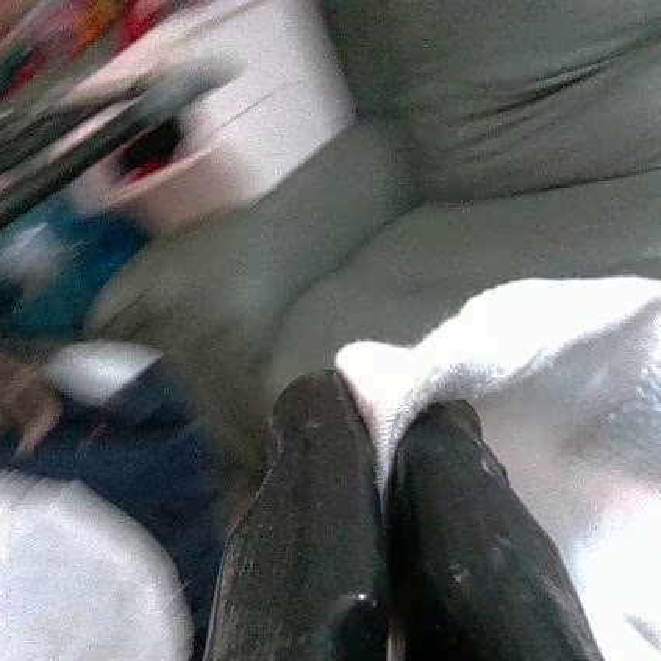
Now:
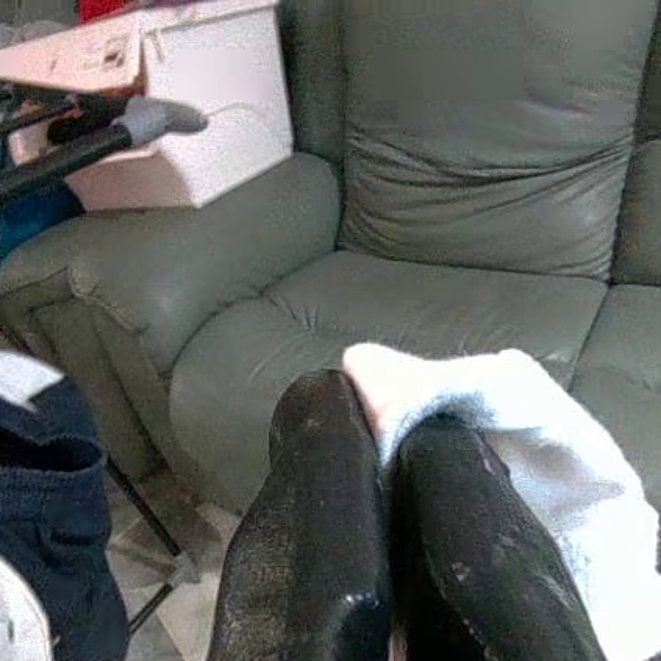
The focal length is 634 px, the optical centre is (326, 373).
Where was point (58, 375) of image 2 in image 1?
[150, 363]
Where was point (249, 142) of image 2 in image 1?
[303, 122]
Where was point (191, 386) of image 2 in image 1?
[292, 368]
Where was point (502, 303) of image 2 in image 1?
[600, 212]
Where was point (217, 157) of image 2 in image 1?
[274, 142]
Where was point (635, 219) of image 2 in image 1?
out of view
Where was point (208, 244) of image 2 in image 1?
[282, 227]
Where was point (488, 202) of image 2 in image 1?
[562, 111]
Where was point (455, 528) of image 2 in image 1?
on the gripper
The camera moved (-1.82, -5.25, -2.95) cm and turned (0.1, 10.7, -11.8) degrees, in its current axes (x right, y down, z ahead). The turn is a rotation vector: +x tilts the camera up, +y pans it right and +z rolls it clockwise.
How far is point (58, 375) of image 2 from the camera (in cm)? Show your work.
Match in image 1: (150, 363)
Lens distortion: small
With the camera's turn undone = (150, 363) rotated by (-0.1, -10.7, 11.8) degrees = (21, 312)
Parallax in y = 312 - 375 = -63 px
Pixels from centre = 312 - 373 = -61 px
Depth = (focal length * move down - pixels from centre * move ahead) / parallax = (634 * (-5.25) - (-61) * (-2.95)) / (-63) = (-3328.5 - 179.95) / (-63) = -3508.45 / (-63) = 55.7 cm
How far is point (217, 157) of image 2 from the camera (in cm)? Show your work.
Match in image 1: (274, 142)
Lens distortion: small
With the camera's turn undone = (274, 142) rotated by (-0.1, -10.7, 11.8) degrees = (203, 119)
Parallax in y = 119 - 157 = -38 px
Pixels from centre = 119 - 373 = -254 px
Depth = (focal length * move down - pixels from centre * move ahead) / parallax = (634 * (-5.25) - (-254) * (-2.95)) / (-38) = (-3328.5 - 749.3) / (-38) = -4077.8 / (-38) = 107.3 cm
